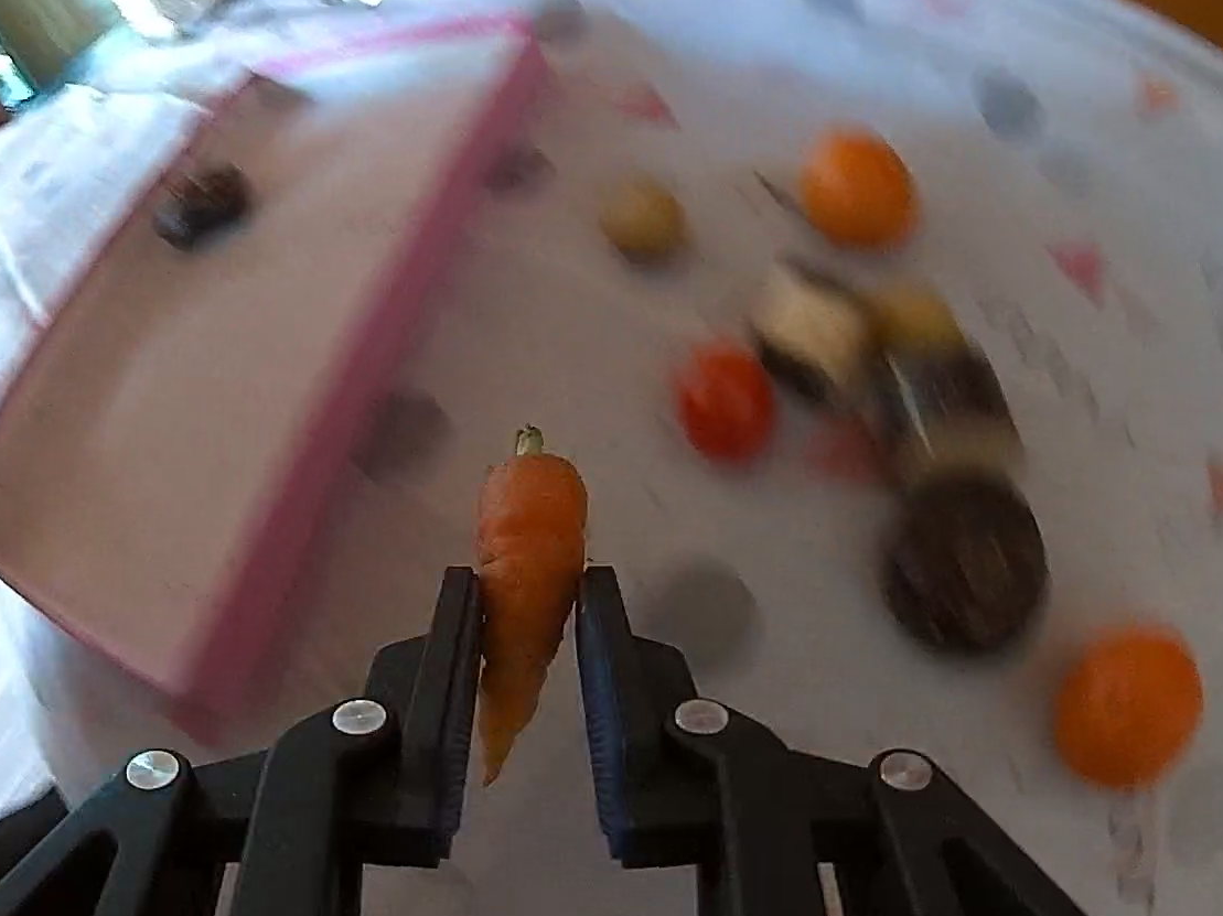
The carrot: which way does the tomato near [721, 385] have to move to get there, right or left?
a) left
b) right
a
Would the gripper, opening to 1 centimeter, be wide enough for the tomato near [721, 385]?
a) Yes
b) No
b
